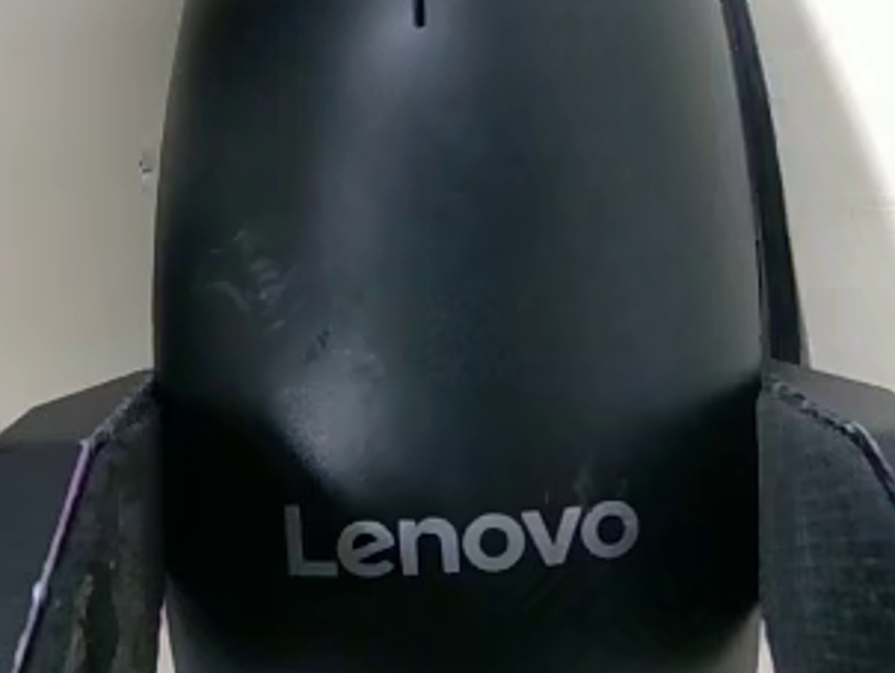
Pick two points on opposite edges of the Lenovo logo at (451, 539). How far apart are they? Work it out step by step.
Actual span ≈ 2.6 cm
Edges: (288, 541), (635, 538)
Span in the image = √((635 - 288)² + (541 - 538)²) = 347 px
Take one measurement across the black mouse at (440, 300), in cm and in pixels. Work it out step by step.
Actual span ≈ 5.1 cm
Edges: (155, 300), (760, 300)
Span in the image = 760 - 155 = 605 px
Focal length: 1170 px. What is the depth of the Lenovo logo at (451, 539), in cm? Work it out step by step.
Distance = focal length × actual span / span in the image = 1170 × 2.6 / 347 = 8.8 cm
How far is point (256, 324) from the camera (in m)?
0.091
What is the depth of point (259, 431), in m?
0.089
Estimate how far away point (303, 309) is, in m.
0.089
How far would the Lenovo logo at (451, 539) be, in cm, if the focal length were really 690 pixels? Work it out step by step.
Distance = focal length × actual span / span in the image = 690 × 2.6 / 347 = 5.2 cm
